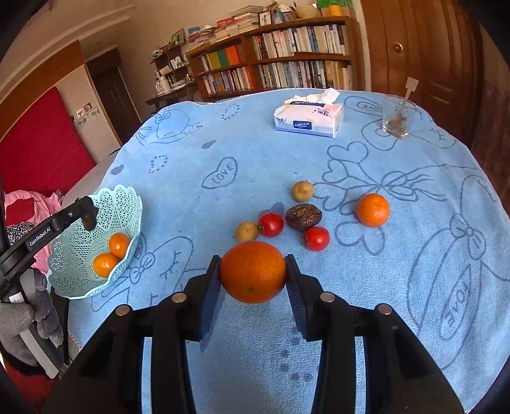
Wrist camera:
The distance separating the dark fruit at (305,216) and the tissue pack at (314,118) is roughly 21.7 centimetres.
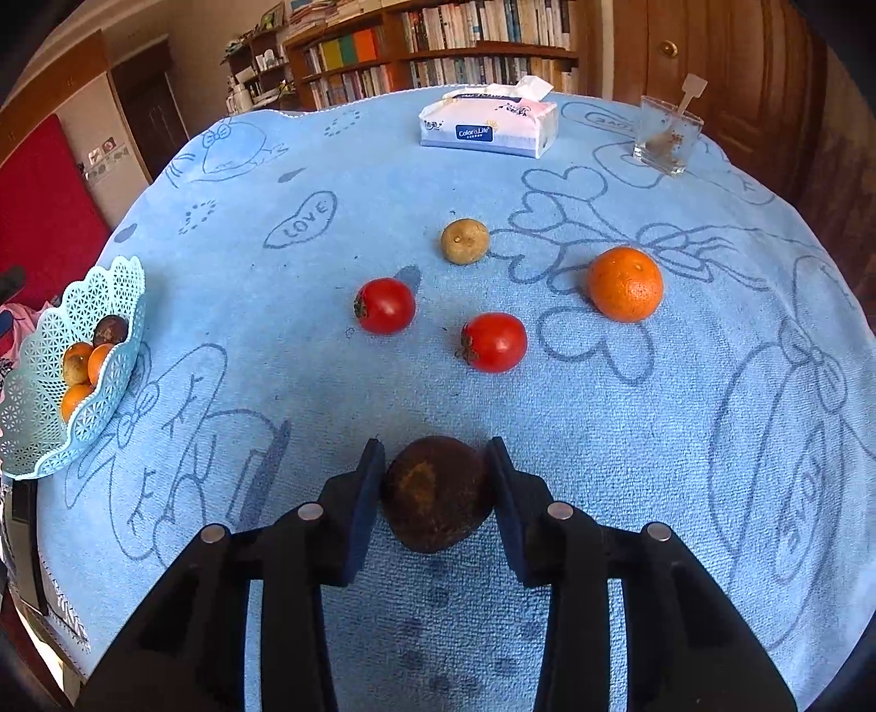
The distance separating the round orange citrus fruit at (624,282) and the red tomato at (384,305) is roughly 11.2 centimetres.
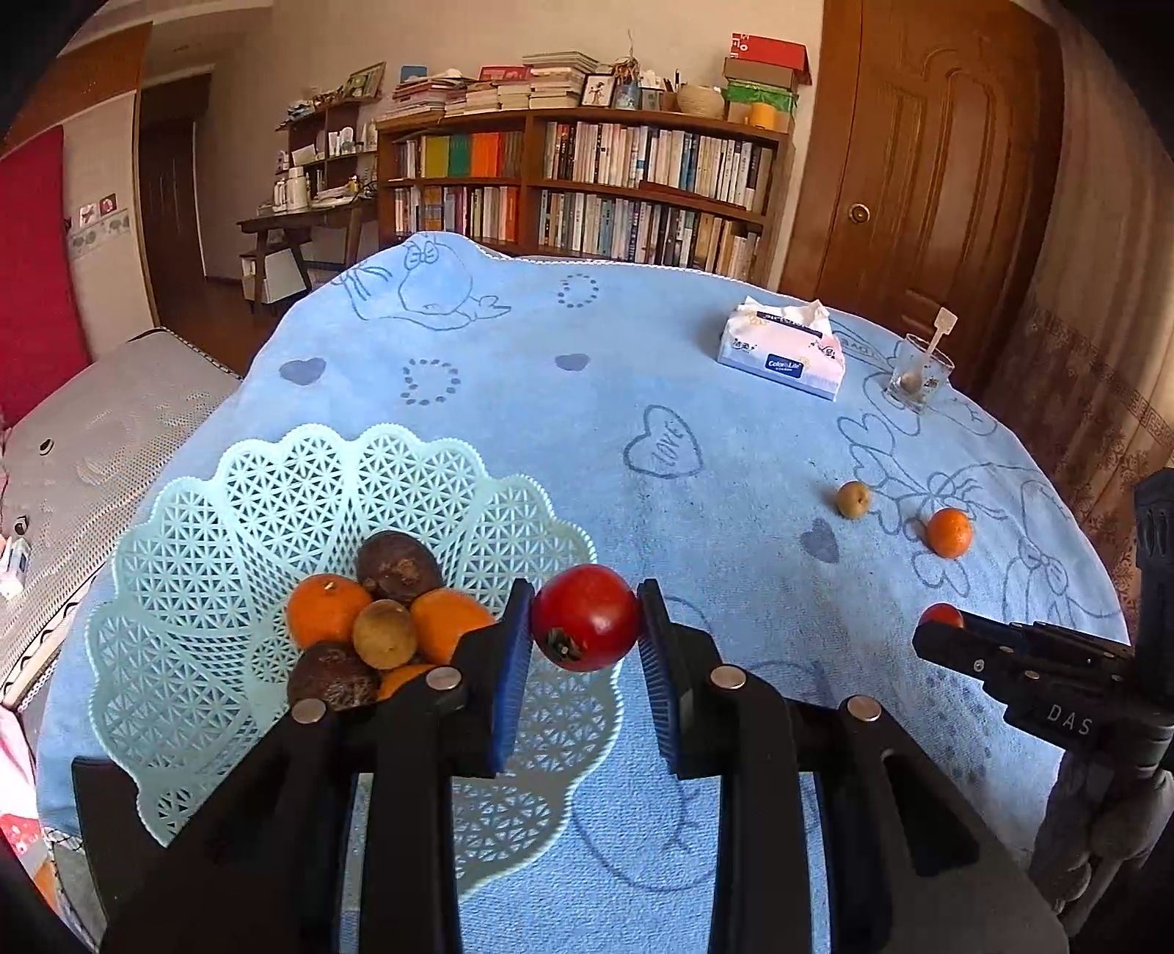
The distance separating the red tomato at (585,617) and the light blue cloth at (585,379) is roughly 28.8 centimetres.
